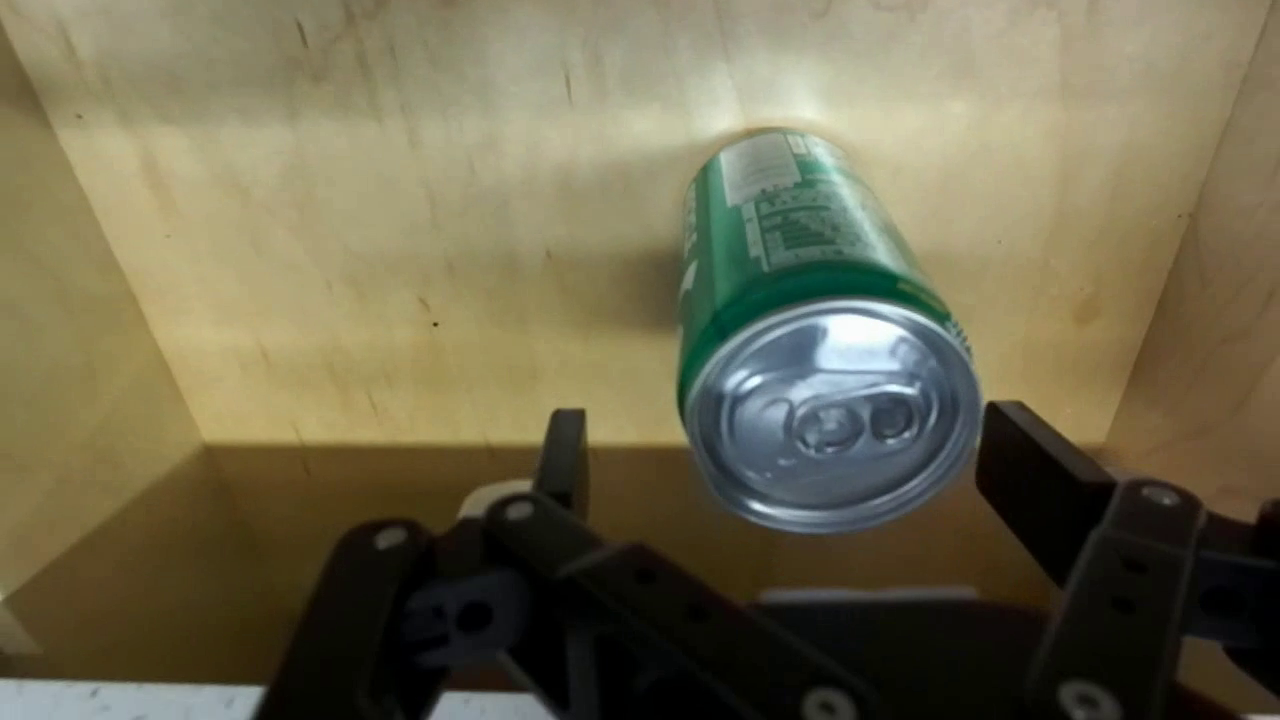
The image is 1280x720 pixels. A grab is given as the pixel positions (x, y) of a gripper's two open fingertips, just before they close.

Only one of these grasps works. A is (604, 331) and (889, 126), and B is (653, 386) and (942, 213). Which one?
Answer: B

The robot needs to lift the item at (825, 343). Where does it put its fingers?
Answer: [[647, 382], [996, 302]]

